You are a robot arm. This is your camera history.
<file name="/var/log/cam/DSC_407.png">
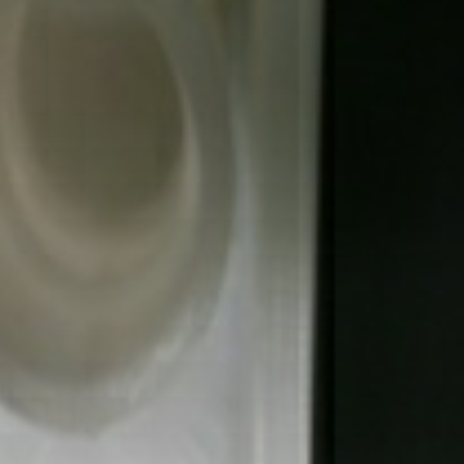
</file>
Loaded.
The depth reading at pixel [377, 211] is 111 mm.
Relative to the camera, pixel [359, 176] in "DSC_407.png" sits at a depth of 109 mm.
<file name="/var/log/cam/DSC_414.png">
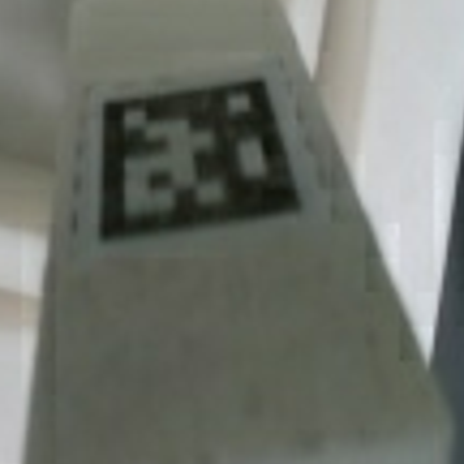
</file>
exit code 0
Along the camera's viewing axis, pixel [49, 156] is 140 mm out.
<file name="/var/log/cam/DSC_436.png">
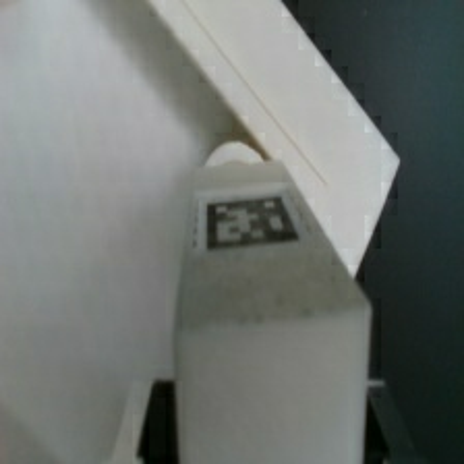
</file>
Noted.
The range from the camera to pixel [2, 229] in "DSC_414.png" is 118 mm.
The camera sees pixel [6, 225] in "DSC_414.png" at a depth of 119 mm.
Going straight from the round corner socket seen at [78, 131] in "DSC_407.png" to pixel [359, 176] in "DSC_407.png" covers 43 mm.
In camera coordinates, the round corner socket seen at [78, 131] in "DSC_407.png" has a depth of 102 mm.
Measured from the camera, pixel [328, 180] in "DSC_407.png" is 109 mm away.
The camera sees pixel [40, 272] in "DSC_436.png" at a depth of 148 mm.
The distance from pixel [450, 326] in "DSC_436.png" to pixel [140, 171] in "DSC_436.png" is 154 mm.
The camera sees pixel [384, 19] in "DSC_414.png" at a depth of 124 mm.
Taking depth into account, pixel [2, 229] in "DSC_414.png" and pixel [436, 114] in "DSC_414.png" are 80 mm apart.
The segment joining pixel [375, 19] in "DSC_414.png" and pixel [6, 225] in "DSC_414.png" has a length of 70 mm.
